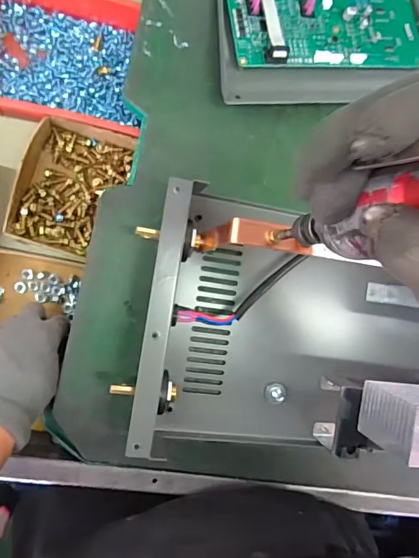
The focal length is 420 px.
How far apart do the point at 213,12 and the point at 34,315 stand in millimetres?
344

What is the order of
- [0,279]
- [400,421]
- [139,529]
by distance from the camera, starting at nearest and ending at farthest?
1. [400,421]
2. [139,529]
3. [0,279]

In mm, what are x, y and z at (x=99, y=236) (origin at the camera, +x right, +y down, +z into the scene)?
(-104, -41, 395)

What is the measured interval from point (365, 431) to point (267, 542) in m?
0.121

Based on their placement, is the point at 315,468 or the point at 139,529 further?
the point at 315,468

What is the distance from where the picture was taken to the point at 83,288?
0.396m

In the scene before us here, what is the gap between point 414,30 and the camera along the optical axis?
0.423 m

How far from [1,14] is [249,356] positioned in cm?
53.2

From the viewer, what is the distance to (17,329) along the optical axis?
1.246 ft

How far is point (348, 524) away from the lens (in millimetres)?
396

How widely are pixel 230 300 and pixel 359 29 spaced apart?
0.983 ft

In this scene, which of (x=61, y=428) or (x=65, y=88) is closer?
(x=61, y=428)

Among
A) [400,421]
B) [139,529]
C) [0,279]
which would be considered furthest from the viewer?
[0,279]

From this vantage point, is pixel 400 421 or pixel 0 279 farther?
pixel 0 279

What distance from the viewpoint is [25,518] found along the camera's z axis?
1.685 feet

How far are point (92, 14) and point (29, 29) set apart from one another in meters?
0.070

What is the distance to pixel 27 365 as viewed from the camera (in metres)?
0.360

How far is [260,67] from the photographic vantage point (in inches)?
15.09

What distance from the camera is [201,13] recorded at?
0.404 m

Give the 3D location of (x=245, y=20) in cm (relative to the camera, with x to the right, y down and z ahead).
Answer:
(3.4, -24.2, 38.5)

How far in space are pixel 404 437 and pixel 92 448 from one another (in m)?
0.276

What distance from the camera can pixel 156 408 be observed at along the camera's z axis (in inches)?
13.56

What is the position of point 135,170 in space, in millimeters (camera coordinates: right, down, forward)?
(-72, -105, 399)
